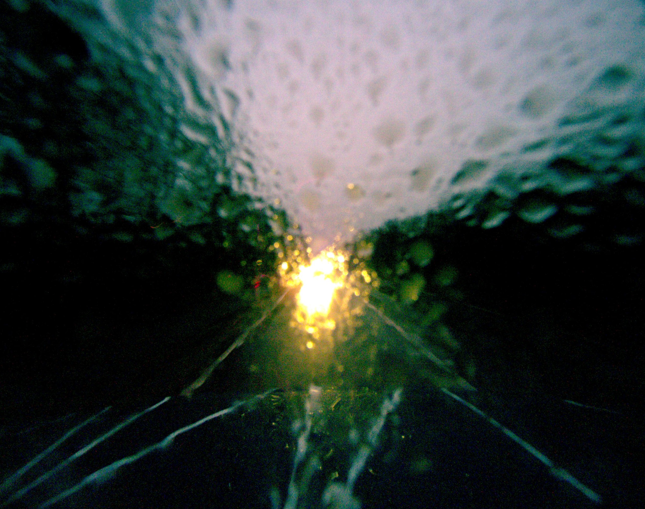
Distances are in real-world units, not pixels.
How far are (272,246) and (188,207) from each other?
3653 cm

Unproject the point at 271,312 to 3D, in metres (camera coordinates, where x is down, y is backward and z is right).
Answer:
(1.94, -8.24, -1.72)

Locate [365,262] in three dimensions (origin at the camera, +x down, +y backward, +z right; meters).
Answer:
(1.95, -62.72, 10.81)

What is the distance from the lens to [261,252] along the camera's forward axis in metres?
47.2

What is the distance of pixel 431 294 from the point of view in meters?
12.4

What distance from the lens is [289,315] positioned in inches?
305

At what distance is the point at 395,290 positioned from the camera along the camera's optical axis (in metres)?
13.6

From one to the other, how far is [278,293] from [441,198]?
75.1ft

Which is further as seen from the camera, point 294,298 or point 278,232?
point 278,232

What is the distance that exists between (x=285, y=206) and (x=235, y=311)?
58967 mm

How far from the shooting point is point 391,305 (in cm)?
900

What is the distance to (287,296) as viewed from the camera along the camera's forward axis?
11.9 m

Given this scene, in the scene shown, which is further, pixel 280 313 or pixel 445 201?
pixel 445 201

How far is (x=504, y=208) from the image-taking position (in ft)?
68.9

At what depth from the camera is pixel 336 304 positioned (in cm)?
941

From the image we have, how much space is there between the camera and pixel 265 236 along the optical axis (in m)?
47.7

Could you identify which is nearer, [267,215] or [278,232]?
[267,215]

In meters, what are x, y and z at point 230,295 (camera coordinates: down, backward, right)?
(2.33, -13.97, -5.24)

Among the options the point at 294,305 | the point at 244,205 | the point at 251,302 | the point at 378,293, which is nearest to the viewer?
the point at 294,305

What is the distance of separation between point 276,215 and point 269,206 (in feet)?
8.43

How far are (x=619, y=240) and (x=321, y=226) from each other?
15.3 metres

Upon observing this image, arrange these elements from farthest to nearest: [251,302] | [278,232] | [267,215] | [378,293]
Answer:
1. [278,232]
2. [267,215]
3. [378,293]
4. [251,302]

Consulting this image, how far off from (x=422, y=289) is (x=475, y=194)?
16.0 m
